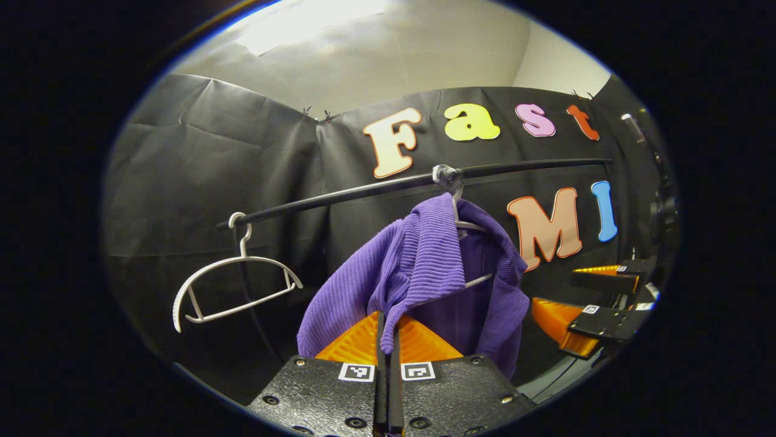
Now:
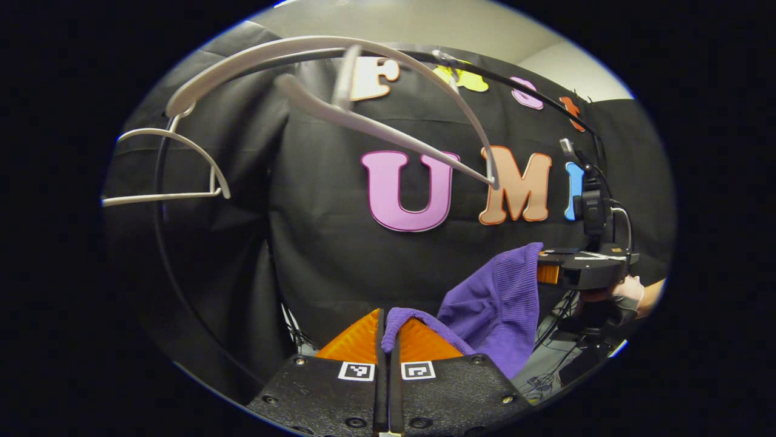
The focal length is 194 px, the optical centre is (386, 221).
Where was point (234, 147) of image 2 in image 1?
[290, 237]
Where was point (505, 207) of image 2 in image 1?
[538, 253]
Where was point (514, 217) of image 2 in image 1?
[548, 259]
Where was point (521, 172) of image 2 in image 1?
[549, 215]
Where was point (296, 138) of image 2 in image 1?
[341, 221]
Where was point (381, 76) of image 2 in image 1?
[400, 146]
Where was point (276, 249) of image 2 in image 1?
hidden
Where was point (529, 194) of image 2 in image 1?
[560, 233]
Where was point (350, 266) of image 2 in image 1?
hidden
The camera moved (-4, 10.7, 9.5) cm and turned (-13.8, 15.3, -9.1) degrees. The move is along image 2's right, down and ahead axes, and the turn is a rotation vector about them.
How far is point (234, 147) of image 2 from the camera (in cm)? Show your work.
In image 1: (290, 237)
Lens distortion: too large to triangulate
Estimated depth ≈ 37.9 cm
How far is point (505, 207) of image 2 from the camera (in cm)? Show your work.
In image 1: (538, 253)
Lens distortion: too large to triangulate
Estimated depth ≈ 57.2 cm
